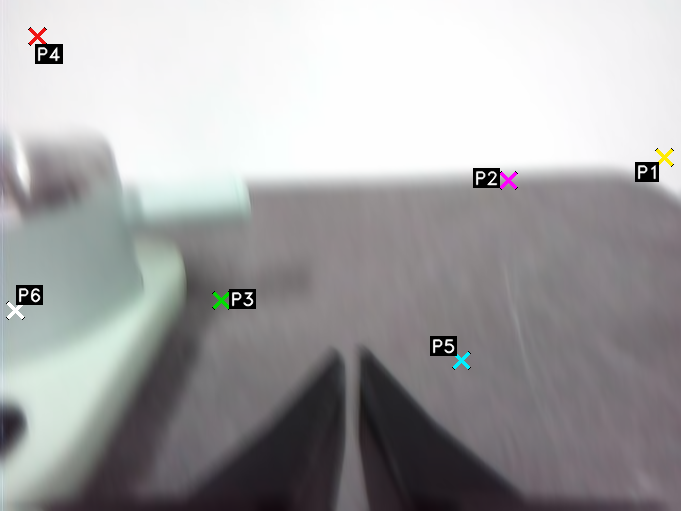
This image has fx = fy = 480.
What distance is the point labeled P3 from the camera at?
Roughly 0.434 meters from the viewpoint.
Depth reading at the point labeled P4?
It's roughly 0.640 meters from the lens.
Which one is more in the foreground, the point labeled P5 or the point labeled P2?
It looks like the point labeled P5 is nearer.
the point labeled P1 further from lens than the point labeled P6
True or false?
True.
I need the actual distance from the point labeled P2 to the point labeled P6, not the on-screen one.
It's about 0.641 meters.
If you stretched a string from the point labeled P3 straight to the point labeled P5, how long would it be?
0.216 meters
